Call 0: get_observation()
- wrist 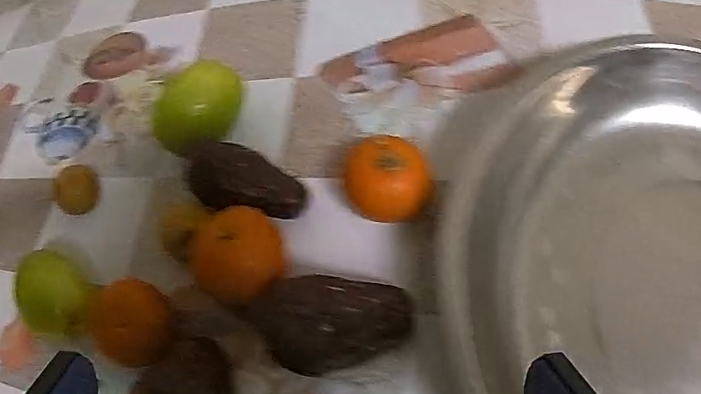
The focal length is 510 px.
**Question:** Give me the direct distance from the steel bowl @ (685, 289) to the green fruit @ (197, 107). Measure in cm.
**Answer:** It's about 23.2 cm.

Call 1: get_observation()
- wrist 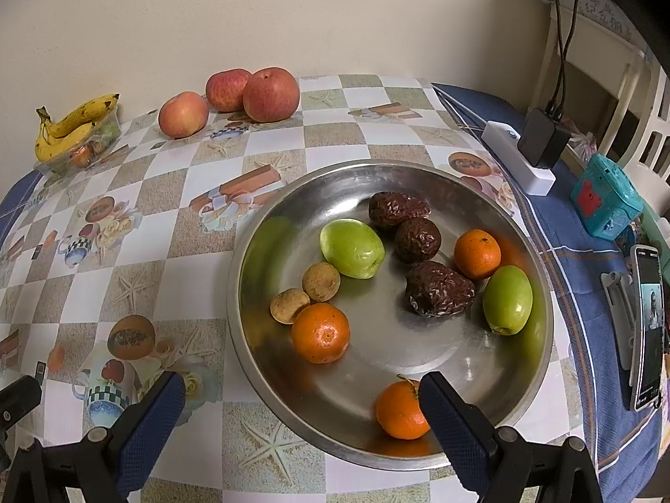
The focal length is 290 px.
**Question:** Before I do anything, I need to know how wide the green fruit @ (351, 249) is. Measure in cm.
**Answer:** Approximately 4.9 cm.

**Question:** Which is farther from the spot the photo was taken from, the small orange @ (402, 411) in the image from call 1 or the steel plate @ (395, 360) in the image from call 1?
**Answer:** The more distant is the steel plate.

